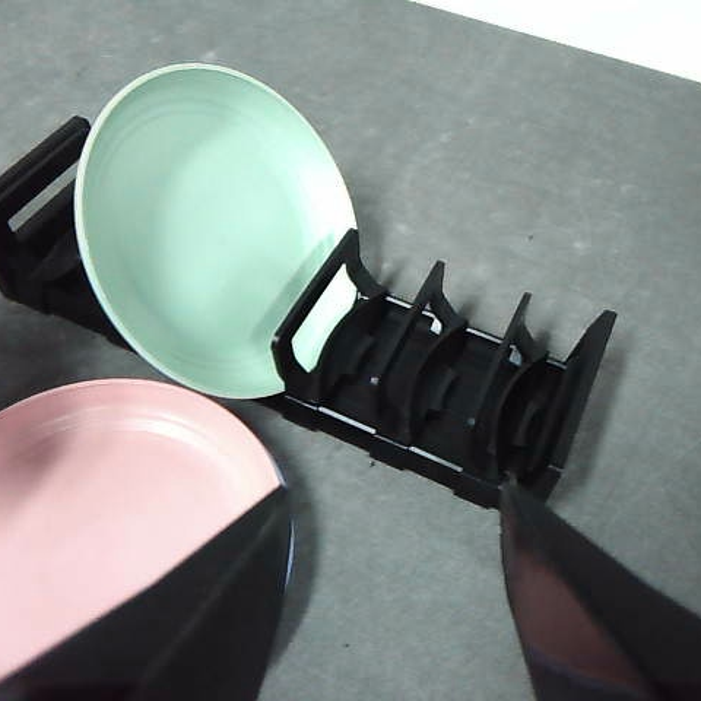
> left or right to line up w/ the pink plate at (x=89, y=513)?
left
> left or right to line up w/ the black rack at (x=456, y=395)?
right
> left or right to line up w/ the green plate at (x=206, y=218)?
left
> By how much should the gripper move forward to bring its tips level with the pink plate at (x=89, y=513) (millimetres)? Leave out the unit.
218
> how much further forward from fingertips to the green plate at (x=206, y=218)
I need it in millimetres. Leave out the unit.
309
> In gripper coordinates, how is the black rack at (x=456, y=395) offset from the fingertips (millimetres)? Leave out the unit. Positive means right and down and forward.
[42, 116, 295]
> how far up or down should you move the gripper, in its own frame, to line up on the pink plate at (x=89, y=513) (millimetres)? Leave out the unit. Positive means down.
155
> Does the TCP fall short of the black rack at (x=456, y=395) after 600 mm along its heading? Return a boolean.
False
